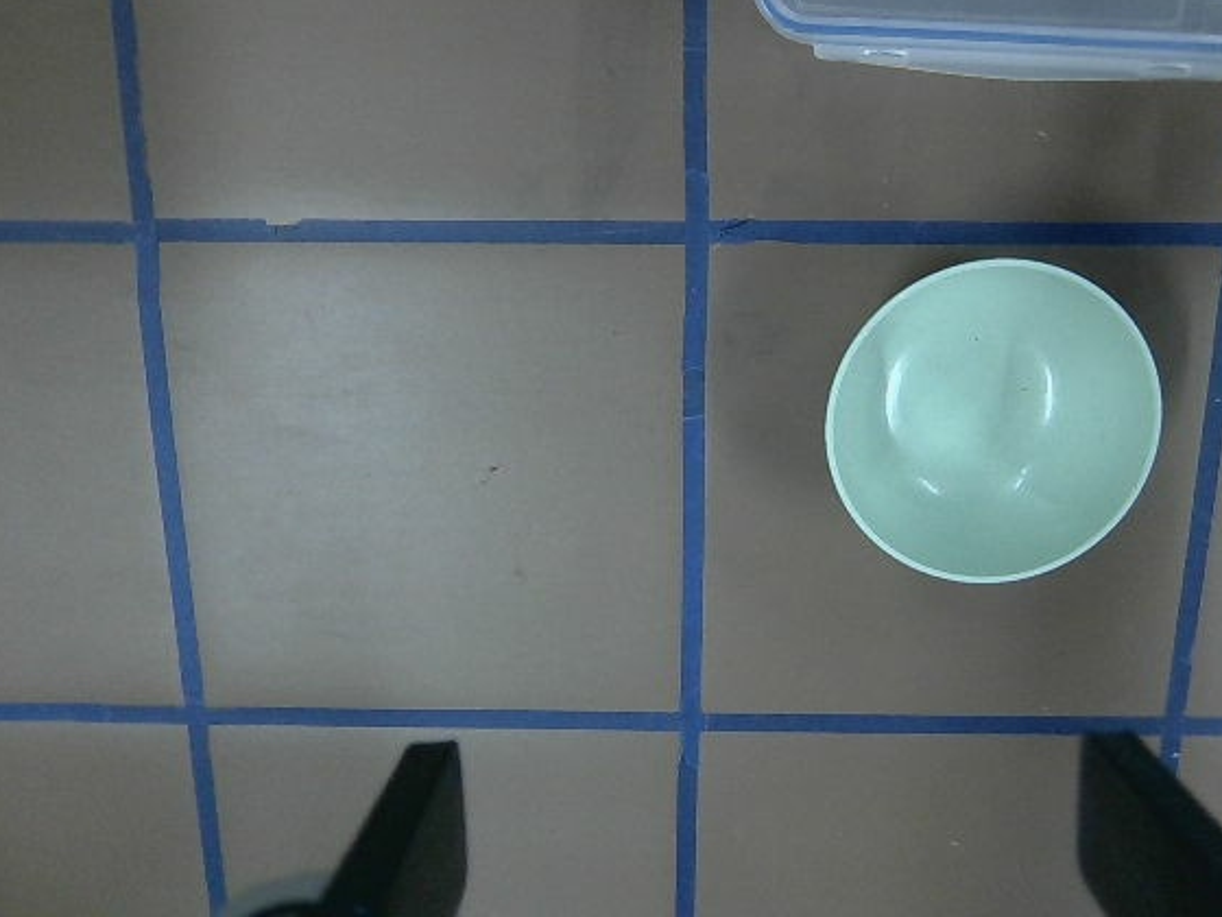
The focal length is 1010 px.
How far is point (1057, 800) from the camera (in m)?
0.505
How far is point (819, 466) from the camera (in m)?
0.469
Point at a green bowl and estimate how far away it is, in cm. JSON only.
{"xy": [993, 413], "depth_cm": 45.7}
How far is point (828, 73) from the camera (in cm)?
43.1
